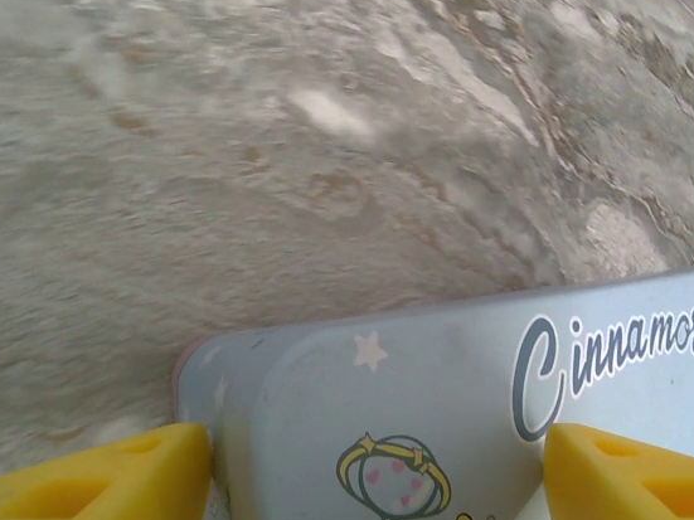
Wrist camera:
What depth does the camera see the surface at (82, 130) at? 0.126 m.
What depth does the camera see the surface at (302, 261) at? 0.153 m.
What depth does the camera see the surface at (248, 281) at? 0.144 m.
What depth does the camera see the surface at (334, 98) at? 0.165 m.
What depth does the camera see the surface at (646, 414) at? 0.116 m.
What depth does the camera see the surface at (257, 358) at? 0.081 m.
